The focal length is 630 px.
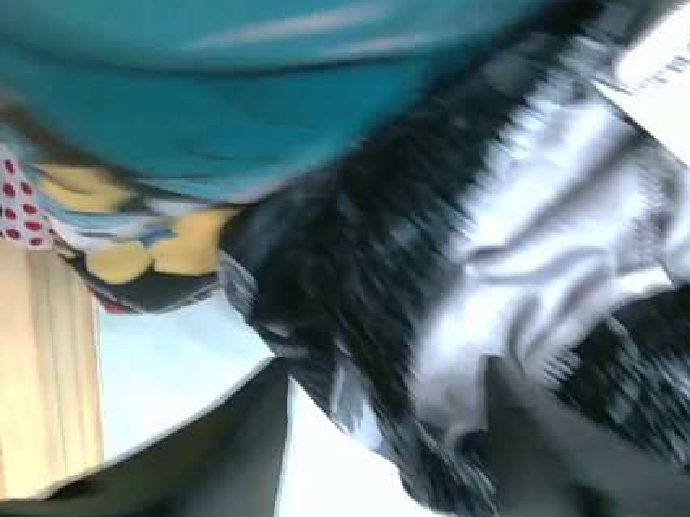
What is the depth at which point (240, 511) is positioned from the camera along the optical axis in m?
0.10

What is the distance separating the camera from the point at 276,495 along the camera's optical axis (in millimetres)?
127

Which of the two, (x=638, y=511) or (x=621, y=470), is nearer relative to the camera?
(x=638, y=511)

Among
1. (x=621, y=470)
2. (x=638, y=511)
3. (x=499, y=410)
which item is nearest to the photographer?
(x=638, y=511)

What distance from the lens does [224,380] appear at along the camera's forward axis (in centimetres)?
26.0

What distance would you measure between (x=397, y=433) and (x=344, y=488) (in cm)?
14.2

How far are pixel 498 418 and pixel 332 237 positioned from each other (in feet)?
0.18

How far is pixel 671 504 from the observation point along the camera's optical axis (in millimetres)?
64

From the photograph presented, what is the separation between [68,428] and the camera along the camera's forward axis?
8.50 inches

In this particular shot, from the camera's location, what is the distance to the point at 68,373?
0.21 metres

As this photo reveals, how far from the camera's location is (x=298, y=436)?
269 millimetres

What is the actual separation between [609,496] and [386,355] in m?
0.08

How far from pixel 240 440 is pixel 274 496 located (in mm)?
32

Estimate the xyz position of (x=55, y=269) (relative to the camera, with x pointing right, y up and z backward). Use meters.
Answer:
(-0.084, -0.003, -0.195)

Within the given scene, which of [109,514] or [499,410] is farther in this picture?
[499,410]

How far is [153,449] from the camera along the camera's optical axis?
95 millimetres

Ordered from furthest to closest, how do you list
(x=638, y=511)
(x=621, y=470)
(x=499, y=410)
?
(x=499, y=410) → (x=621, y=470) → (x=638, y=511)

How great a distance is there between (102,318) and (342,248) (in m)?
0.14

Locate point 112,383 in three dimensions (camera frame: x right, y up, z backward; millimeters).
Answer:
(-91, -49, -256)

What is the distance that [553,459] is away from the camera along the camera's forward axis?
86 millimetres

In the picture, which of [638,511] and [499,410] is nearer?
[638,511]

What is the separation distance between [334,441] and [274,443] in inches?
5.93

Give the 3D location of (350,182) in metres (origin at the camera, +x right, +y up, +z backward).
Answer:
(0.002, 0.018, -0.150)
